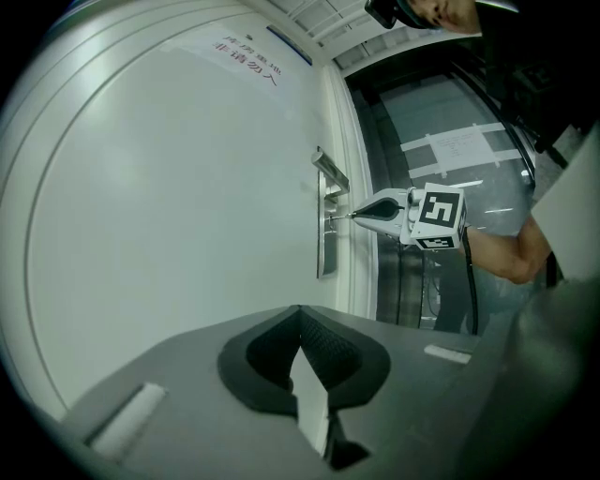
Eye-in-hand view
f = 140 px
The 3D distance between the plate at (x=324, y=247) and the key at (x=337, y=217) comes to 8.8 centimetres.
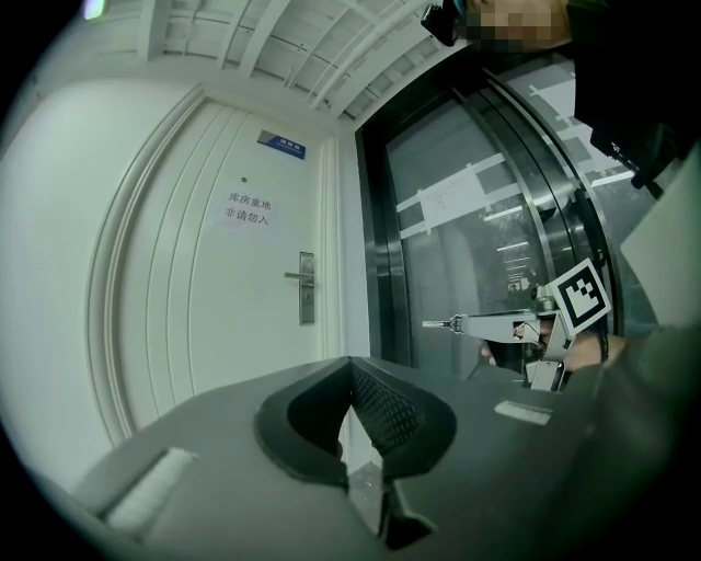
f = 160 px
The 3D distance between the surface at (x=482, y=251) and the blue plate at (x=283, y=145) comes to 117.8 centimetres.
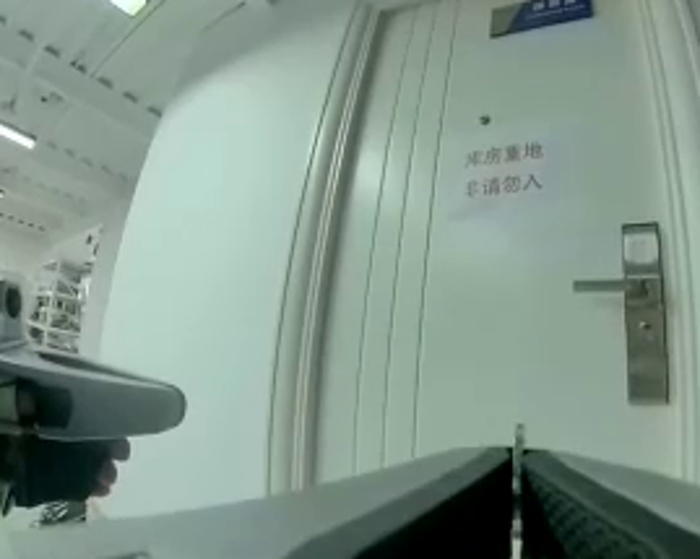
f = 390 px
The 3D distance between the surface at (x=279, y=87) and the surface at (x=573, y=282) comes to 130.7 centimetres.
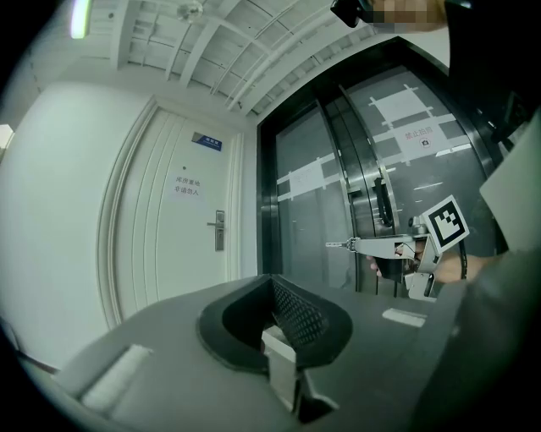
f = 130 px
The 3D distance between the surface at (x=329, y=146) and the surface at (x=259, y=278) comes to 107.6 centimetres.
